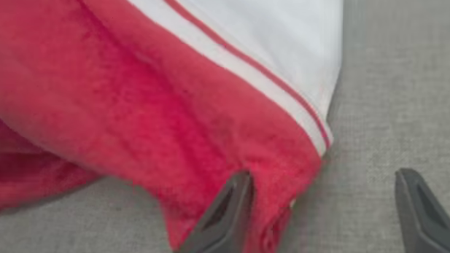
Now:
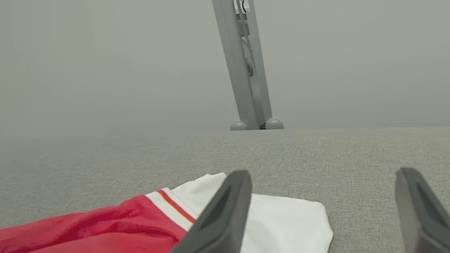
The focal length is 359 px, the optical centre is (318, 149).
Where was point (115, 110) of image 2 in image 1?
out of view
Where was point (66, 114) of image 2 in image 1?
out of view
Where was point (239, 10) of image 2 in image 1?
out of view
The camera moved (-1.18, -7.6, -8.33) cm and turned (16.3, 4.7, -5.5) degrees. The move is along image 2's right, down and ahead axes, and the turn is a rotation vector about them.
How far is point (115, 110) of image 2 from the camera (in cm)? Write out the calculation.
Same point in image 1: out of view, so can't triangulate
Estimated depth ≈ 81.7 cm
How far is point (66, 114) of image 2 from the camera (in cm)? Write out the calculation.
Same point in image 1: out of view, so can't triangulate
Estimated depth ≈ 83.7 cm
